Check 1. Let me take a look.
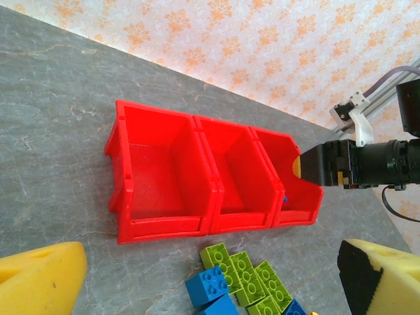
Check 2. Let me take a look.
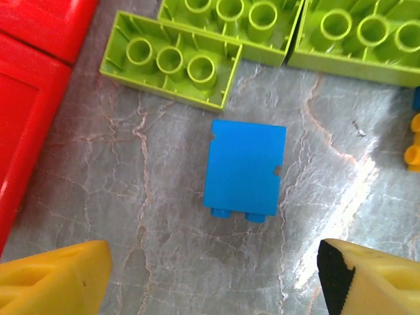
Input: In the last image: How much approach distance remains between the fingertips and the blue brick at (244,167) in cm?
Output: roughly 2.9 cm
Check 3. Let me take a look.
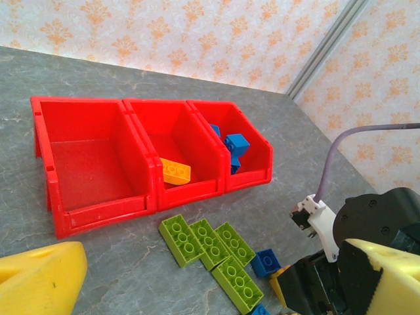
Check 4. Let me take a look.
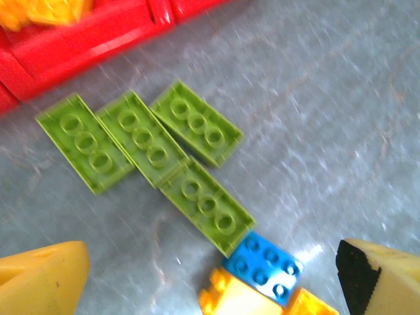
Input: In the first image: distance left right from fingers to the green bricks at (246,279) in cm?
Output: right 5.1 cm
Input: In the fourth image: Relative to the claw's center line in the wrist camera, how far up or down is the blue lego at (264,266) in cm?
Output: down 7.2 cm
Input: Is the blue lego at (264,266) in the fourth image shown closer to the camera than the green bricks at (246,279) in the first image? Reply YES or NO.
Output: YES
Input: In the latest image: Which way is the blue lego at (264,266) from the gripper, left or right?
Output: right
